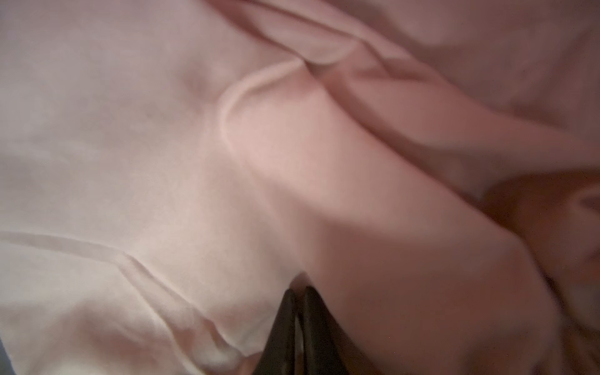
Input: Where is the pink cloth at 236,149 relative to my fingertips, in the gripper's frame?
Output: Shift 0.02 metres to the left, 0.06 metres up and 0.01 metres forward.
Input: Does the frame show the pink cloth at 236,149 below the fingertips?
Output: No.
